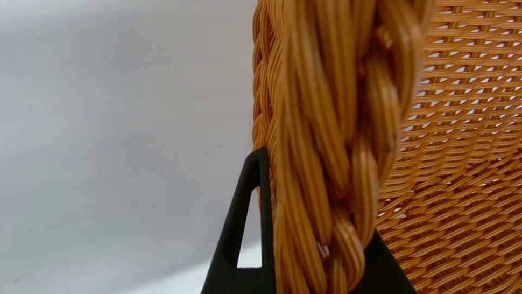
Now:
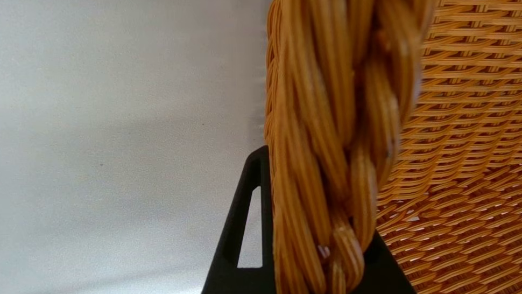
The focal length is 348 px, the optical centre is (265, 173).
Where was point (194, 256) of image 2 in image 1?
[197, 168]
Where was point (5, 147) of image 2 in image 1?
[52, 54]
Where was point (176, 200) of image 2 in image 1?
[179, 108]
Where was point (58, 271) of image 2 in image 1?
[89, 181]
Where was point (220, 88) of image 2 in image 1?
[203, 6]
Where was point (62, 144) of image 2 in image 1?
[93, 53]
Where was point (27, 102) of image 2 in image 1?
[69, 15]
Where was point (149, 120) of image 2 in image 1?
[155, 33]
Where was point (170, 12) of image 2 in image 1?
out of view
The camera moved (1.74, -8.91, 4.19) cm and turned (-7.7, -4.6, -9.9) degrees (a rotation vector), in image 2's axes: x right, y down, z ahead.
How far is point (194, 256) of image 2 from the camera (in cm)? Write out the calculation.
Match in image 1: (197, 168)
Lens distortion: small
Corrected for the turn = (197, 168) rotated by (7.7, 4.6, 9.9) degrees = (231, 112)
Shift in y = 112 - 256 = -144 px
Pixels from centre = 112 - 173 = -61 px
Depth = (focal length * move down - pixels from centre * move ahead) / shift = (348 * (-8.91) - (-61) * 4.19) / (-144) = (-3100.68 - (-255.59)) / (-144) = -2845.09 / (-144) = 19.8 cm
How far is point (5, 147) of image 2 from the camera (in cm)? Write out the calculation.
Match in image 1: (52, 54)
Lens distortion: small
Corrected for the turn = (52, 54) rotated by (7.7, 4.6, 9.9) degrees = (104, -28)
Shift in y = -28 - 147 = -175 px
Pixels from centre = -28 - 173 = -201 px
Depth = (focal length * move down - pixels from centre * move ahead) / shift = (348 * (-8.91) - (-201) * 4.19) / (-175) = (-3100.68 - (-842.19)) / (-175) = -2258.49 / (-175) = 12.9 cm
